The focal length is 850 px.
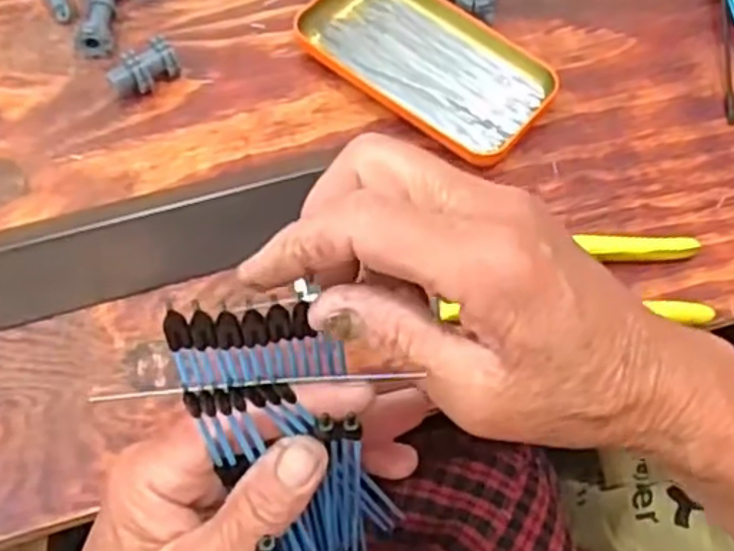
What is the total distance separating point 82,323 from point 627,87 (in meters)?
0.327

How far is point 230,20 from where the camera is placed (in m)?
0.515

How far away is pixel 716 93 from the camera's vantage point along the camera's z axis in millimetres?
483

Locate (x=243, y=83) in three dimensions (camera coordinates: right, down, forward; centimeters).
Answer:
(-7.0, -11.0, 48.9)

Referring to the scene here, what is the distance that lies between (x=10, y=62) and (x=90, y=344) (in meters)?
0.187

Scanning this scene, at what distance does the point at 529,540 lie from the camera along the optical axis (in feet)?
1.938

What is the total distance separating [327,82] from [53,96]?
154 millimetres

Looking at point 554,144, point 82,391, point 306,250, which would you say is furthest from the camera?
point 554,144

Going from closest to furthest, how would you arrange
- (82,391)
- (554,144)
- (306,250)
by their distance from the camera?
(306,250), (82,391), (554,144)

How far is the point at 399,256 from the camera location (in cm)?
25.2

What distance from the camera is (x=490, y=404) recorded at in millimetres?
258

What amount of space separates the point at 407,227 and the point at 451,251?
1.5 cm

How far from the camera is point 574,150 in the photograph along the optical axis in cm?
46.7

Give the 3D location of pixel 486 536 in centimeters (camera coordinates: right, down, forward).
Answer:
(8.2, 17.7, 58.3)

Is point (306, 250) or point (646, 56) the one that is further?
point (646, 56)

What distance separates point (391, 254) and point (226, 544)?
11.6 cm

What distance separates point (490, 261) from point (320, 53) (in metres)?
0.281

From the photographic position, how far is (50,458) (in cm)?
39.6

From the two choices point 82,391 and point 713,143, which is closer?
point 82,391

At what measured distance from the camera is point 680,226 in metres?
0.447

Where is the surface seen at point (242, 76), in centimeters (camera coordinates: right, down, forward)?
(-7.2, -11.5, 49.1)

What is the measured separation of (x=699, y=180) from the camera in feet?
1.510

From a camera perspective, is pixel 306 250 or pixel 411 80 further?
pixel 411 80
